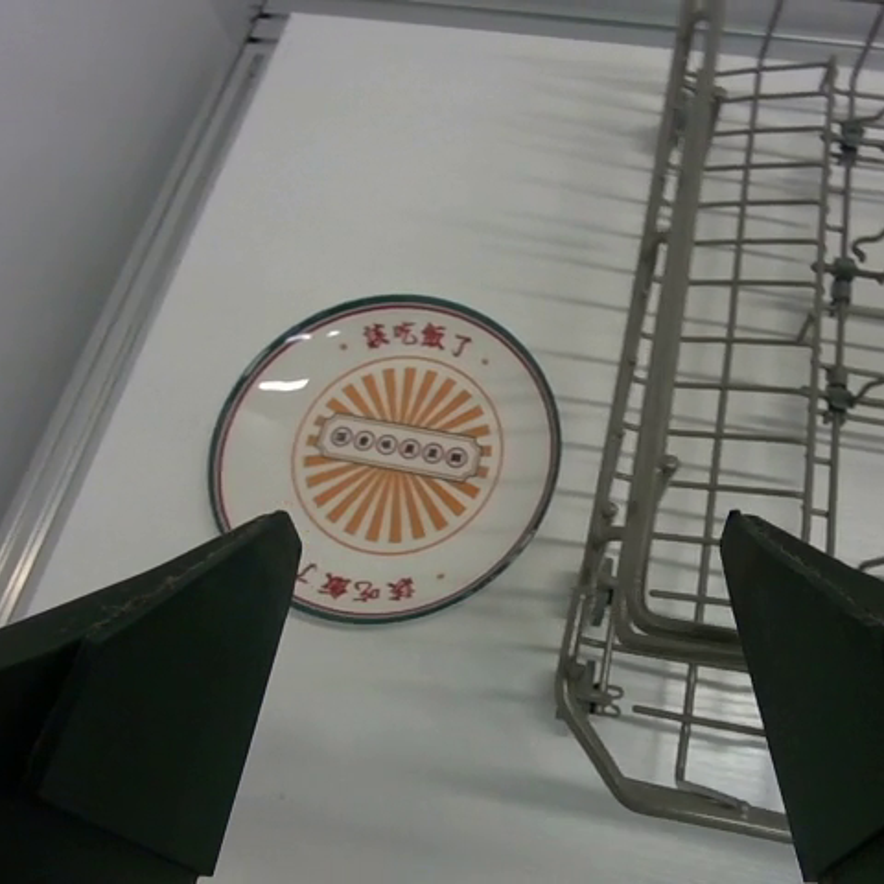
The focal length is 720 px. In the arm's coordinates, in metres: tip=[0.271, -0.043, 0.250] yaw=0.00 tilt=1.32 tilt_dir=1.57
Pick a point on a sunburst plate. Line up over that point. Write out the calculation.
Sunburst plate: at (385, 457)
Where the gripper would land: (522, 687)
Error right in the picture ~ -0.080 m
Error up in the picture ~ 0.127 m
Picture right, in the arm's axes = (cos(yaw), sin(yaw)) = (cos(0.00), sin(0.00)) = (1.000, 0.000)
Picture up, in the arm's axes = (-sin(yaw), cos(yaw)) = (0.000, 1.000)
Move = error right * picture right + error up * picture up = -0.080 * (1.000, 0.000) + 0.127 * (0.000, 1.000) = (-0.080, 0.127) m
New position = tip + move = (0.271, -0.043) + (-0.080, 0.127) = (0.191, 0.084) m
Distance to move = sqrt((-0.080)**2 + 0.127**2) = 0.150 m
Lined up before the move (within 0.02 m)? 0.150 >= 0.02, so no
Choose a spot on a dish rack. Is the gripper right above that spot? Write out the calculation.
Dish rack: at (838, 380)
Where the gripper would land: (522, 687)
Error right in the picture ~ 0.181 m
Error up in the picture ~ 0.163 m
Picture right, in the arm's axes = (cos(yaw), sin(yaw)) = (cos(0.00), sin(0.00)) = (1.000, 0.000)
Picture up, in the arm's axes = (-sin(yaw), cos(yaw)) = (0.000, 1.000)
Move = error right * picture right + error up * picture up = 0.181 * (1.000, 0.000) + 0.163 * (0.000, 1.000) = (0.181, 0.163) m
New position = tip + move = (0.271, -0.043) + (0.181, 0.163) = (0.452, 0.120) m
Distance to move = sqrt(0.181**2 + 0.163**2) = 0.244 m
Lined up (within 0.02 m)? 0.244 >= 0.02, so no
